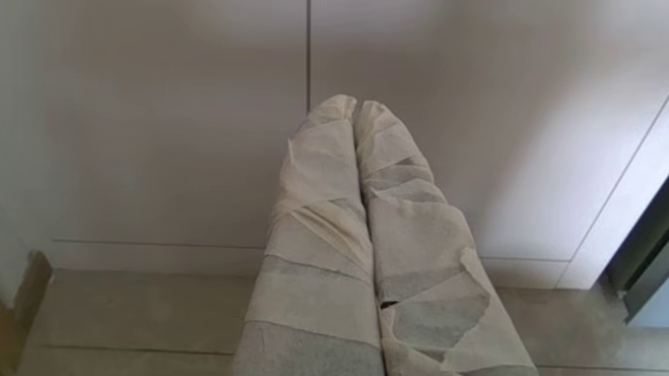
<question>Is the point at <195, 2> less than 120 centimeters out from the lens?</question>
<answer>Yes</answer>
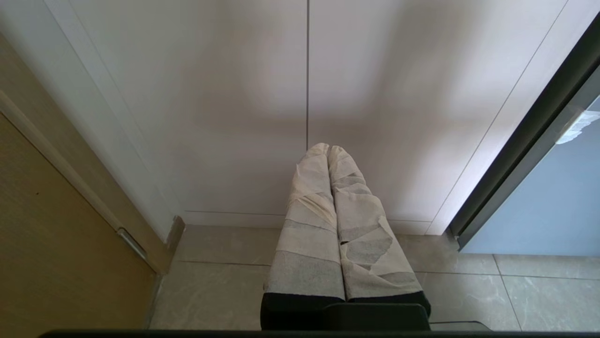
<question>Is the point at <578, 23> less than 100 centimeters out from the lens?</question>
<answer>Yes</answer>
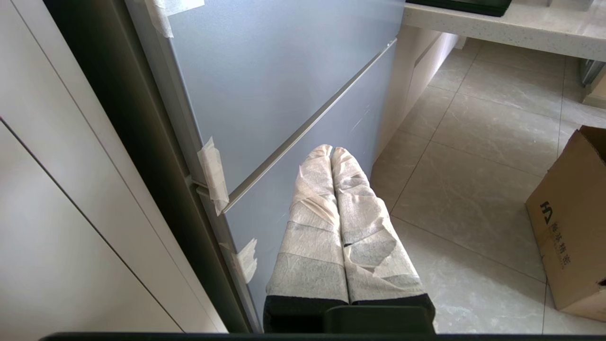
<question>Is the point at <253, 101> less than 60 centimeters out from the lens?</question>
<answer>Yes</answer>
